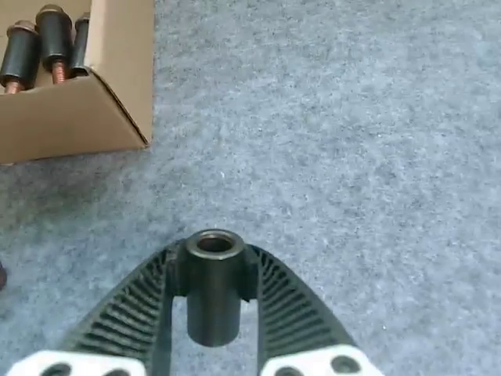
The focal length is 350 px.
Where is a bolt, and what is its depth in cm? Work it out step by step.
Position in the image: (52, 21)
Edge pixels: (42, 45), (70, 41)
Span in pixels = sqrt((70 - 42)^2 + (45 - 41)^2) = 28 px
Real span: about 1.6 cm
Distance from the camera = focal length * real span / span in pixels = 350 * 1.6 / 28 = 20.0 cm
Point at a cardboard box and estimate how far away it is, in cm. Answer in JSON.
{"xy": [99, 111], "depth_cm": 16.6}
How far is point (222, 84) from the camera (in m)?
0.218
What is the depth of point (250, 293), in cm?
11.4
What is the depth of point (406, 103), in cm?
20.3
